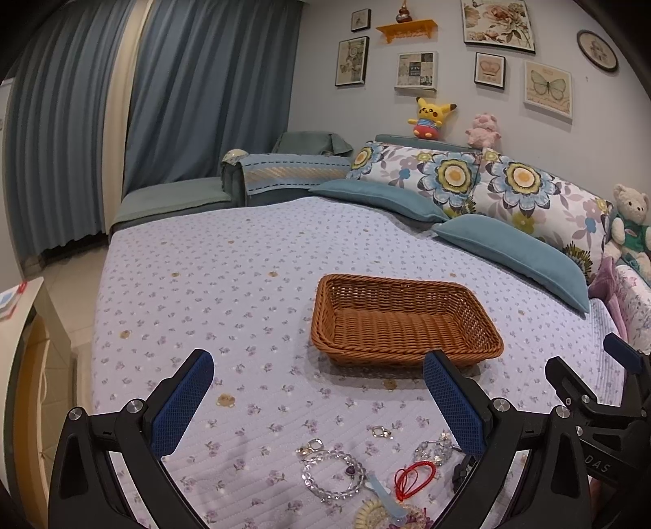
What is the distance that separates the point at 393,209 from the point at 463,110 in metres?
0.843

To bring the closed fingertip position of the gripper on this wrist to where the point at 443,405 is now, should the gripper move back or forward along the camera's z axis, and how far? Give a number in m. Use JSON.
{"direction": "back", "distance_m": 0.043}

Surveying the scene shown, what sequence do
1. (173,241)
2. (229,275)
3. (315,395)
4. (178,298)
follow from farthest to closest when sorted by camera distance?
(173,241) > (229,275) > (178,298) > (315,395)

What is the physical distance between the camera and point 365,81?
1.408 meters

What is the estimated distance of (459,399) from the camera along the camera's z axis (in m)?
0.075

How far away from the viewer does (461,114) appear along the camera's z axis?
1.020 metres

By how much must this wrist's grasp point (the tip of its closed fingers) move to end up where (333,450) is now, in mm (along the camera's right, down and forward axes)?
(14, 150, 94)

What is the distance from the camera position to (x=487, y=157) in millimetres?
845

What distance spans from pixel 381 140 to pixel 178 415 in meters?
1.641

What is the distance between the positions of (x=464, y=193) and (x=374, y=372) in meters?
0.957

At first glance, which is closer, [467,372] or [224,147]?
[467,372]

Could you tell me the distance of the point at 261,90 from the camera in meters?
1.875

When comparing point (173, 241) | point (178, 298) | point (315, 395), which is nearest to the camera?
point (315, 395)

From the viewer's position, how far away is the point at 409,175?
1.055 meters

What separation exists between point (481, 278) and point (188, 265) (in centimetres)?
78.3

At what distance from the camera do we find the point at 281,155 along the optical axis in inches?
47.41

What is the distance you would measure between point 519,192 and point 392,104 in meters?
1.066

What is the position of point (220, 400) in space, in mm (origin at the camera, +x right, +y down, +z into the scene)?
(-120, 147, 261)

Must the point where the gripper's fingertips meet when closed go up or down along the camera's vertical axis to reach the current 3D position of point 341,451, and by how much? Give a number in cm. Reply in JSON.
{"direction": "down", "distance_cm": 15.1}

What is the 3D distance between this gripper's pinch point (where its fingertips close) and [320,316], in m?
0.218

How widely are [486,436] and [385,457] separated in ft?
0.710

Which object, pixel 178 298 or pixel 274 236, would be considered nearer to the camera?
pixel 178 298

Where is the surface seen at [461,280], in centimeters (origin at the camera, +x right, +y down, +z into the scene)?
(38.4, 0.7, 60.7)

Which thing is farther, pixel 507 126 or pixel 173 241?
pixel 507 126

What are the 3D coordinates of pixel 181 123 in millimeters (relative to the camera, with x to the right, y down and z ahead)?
(-1195, -1334, 1622)

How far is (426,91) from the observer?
3.677ft

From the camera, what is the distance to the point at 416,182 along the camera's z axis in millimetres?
1028
